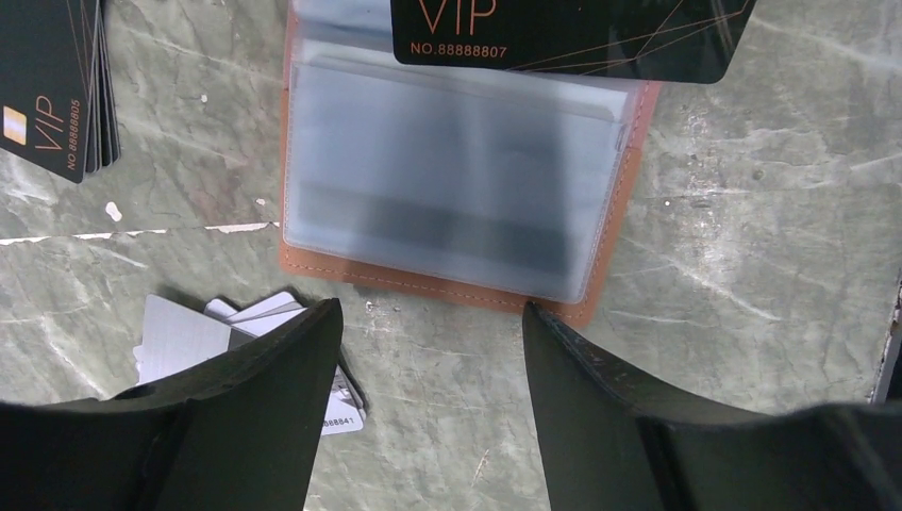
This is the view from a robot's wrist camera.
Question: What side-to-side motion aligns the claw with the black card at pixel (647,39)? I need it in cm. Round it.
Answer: 5 cm to the right

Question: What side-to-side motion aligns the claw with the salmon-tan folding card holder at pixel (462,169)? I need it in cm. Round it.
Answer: 1 cm to the right

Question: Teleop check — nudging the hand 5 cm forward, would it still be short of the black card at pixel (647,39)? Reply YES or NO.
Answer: NO

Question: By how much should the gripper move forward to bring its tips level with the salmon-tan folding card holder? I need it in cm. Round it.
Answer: about 2 cm

